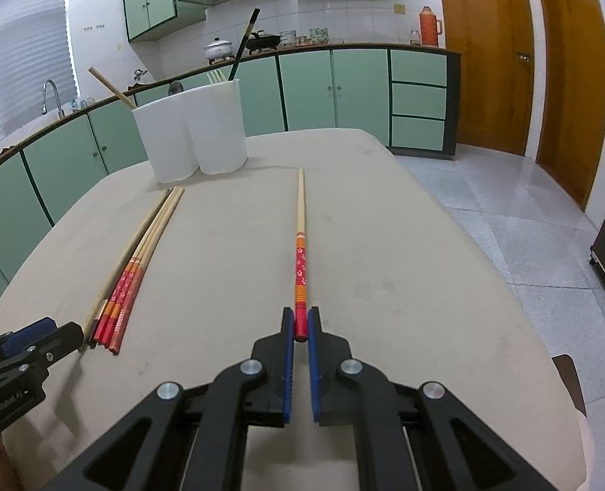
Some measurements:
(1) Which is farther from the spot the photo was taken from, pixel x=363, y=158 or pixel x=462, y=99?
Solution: Pixel x=462, y=99
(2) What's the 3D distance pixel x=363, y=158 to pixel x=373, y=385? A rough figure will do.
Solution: 311 millimeters
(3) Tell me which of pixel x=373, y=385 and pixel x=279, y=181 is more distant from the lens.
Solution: Pixel x=279, y=181
